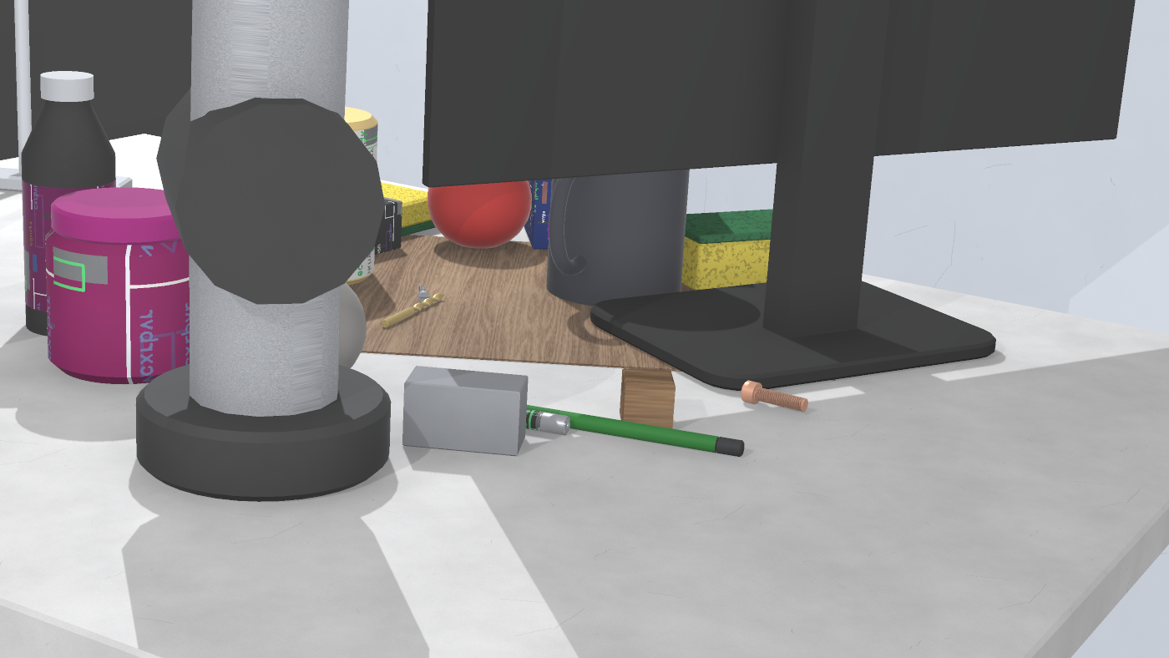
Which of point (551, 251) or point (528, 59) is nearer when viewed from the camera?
point (528, 59)

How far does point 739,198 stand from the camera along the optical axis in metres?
1.673

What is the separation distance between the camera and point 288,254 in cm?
88.7

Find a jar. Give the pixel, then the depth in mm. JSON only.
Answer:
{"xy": [116, 286], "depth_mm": 1042}

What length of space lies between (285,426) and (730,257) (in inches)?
18.90

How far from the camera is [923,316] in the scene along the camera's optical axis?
1.248 m

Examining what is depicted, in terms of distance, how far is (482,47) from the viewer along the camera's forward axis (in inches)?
41.26

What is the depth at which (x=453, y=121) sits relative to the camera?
1.051 m

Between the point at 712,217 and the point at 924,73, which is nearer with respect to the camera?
the point at 924,73

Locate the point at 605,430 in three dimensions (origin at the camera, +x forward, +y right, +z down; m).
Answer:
(1.025, 0.011, 0.054)

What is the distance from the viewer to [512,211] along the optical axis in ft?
4.479

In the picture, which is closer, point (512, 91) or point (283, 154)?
point (283, 154)

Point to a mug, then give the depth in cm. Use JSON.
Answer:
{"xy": [616, 235], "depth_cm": 124.9}

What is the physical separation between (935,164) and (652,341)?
1.636ft

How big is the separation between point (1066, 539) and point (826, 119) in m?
0.334

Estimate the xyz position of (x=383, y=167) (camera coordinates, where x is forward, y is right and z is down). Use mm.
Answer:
(1869, -196, -157)

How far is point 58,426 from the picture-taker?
0.995 metres

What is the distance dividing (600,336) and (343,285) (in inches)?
7.91

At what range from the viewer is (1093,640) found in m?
1.591
